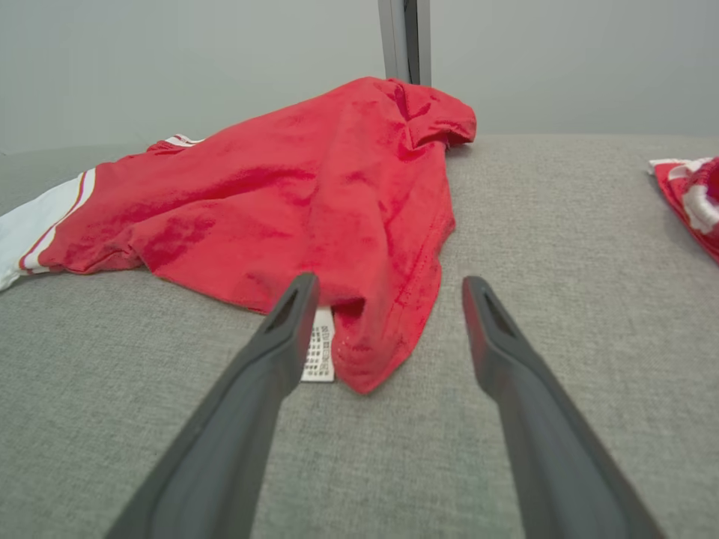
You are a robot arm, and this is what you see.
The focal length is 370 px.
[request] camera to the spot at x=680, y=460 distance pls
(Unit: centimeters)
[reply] 10.1 centimeters
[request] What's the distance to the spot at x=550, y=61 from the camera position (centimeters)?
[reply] 49.1 centimeters
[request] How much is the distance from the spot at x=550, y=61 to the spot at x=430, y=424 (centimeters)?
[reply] 56.6 centimeters
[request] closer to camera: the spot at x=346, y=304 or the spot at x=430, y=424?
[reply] the spot at x=430, y=424
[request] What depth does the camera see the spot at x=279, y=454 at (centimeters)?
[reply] 12.7 centimeters
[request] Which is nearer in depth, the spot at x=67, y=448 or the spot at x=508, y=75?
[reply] the spot at x=67, y=448
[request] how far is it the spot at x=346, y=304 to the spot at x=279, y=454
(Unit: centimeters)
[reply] 5.7 centimeters
